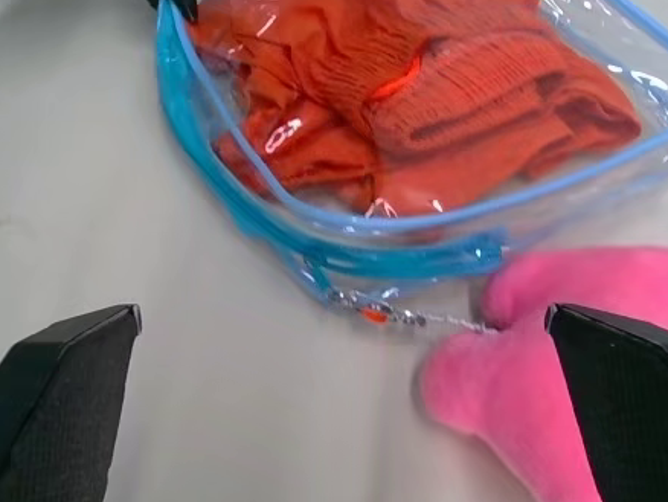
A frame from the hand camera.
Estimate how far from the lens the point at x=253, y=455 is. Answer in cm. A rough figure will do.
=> 20 cm.
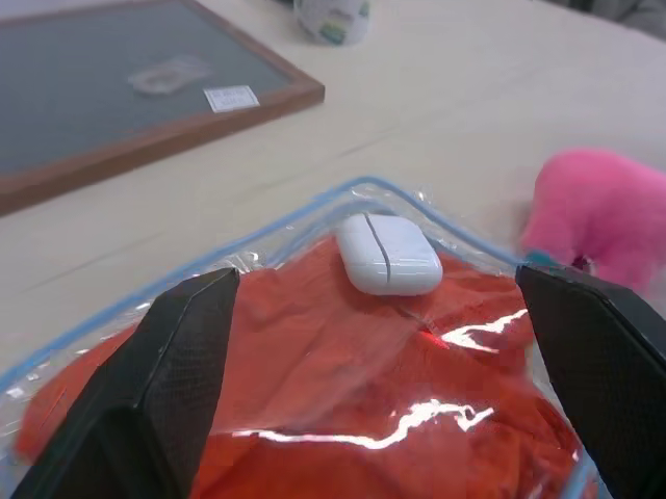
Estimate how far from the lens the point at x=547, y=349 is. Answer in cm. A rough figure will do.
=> 9 cm.
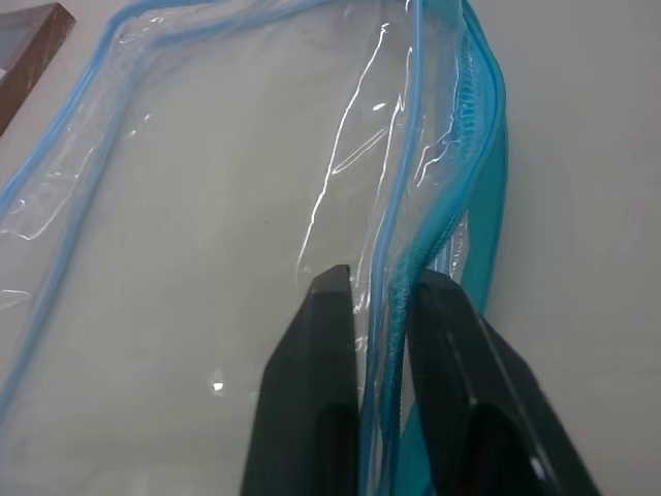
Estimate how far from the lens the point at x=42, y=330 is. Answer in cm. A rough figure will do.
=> 16 cm.
